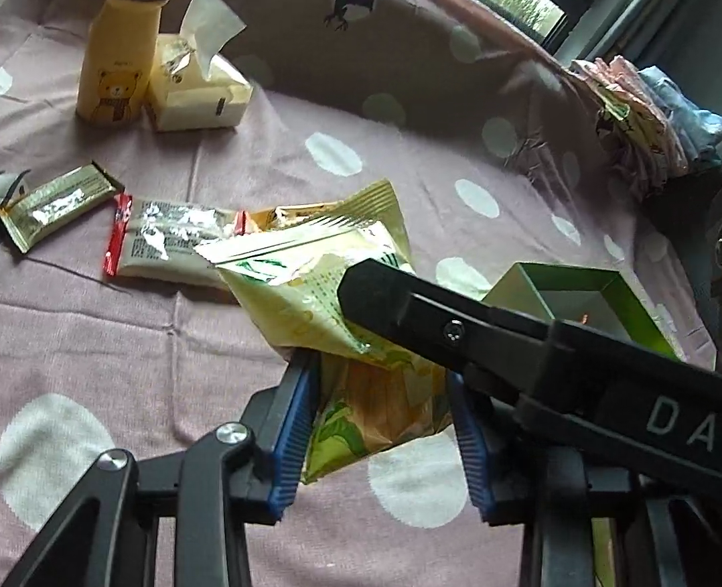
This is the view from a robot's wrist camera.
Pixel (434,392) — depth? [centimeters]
12.1
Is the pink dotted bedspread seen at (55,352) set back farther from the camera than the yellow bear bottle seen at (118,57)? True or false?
false
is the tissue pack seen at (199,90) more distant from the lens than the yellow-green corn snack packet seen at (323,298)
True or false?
true
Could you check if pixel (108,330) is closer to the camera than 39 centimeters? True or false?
true
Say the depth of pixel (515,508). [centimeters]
6.6
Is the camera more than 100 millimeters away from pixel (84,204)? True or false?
true
